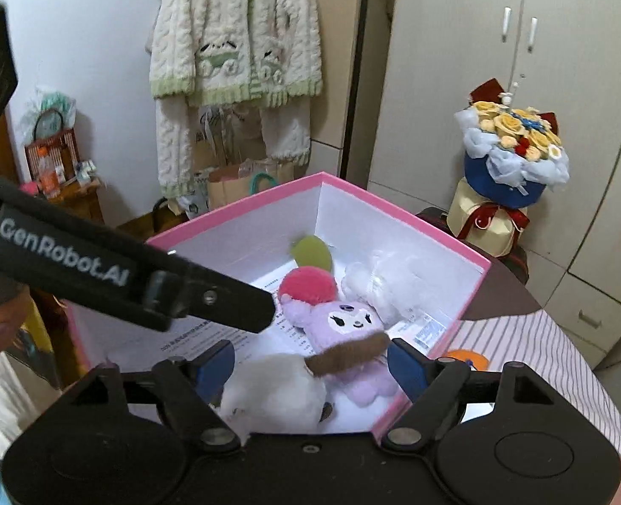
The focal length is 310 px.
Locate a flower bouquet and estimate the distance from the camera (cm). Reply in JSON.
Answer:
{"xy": [514, 160], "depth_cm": 48.0}

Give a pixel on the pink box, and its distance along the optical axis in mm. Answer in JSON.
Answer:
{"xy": [238, 211], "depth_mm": 282}

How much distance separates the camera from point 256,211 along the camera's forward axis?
0.299m

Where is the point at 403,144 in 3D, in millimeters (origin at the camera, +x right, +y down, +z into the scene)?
(274, -324, 878)

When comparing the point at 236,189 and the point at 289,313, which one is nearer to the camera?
the point at 289,313

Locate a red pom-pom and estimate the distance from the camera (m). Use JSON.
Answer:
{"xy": [308, 284], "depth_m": 0.296}

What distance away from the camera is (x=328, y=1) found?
83.9 cm

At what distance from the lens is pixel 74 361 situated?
82.9 cm

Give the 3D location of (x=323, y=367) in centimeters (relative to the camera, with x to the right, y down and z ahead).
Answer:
(0.8, 7.4, 19.6)

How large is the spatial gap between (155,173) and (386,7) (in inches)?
50.27

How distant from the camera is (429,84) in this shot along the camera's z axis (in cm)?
74.2

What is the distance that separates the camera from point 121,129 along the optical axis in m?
1.167

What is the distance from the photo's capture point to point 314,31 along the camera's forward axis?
0.842 metres

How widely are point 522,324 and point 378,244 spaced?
0.223 meters

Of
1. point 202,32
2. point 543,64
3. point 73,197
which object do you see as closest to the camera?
point 543,64

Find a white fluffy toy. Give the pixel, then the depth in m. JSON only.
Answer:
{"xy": [391, 279], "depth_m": 0.271}

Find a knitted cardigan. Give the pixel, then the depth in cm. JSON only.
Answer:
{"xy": [234, 58], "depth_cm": 75.8}

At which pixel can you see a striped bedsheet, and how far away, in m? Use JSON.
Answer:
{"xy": [552, 356], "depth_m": 0.304}

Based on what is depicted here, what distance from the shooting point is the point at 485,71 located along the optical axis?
24.89 inches

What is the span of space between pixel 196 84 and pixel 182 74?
7.4cm

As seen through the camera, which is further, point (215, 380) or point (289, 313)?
point (289, 313)

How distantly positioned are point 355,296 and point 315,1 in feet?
3.312

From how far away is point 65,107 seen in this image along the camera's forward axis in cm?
84.3
